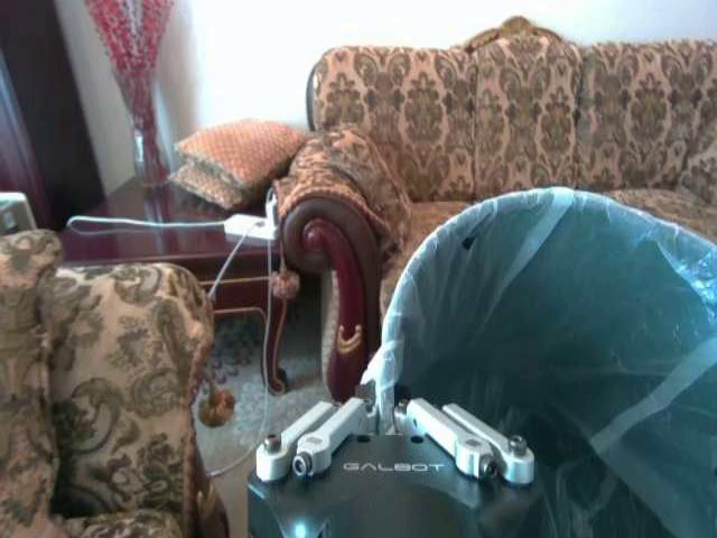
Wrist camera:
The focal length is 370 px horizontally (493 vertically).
Q1. Between the spot at (x=566, y=328) and the spot at (x=313, y=114), how far is it? Measure in metres. Use a full sentence.
A1. A straight line from the spot at (x=313, y=114) to the spot at (x=566, y=328) would be 1.64 m long.

Q2. What's the distance from my viewpoint to the trash bin at (x=560, y=325)? Measure in metres. Use a full sentence.
A2. The photo places the trash bin at (x=560, y=325) at a depth of 0.25 m.

Q3. Give me the range from the camera to the spot at (x=421, y=57). Measure in metres. Use a full sentence.
A3. In camera coordinates, the spot at (x=421, y=57) has a depth of 1.66 m.

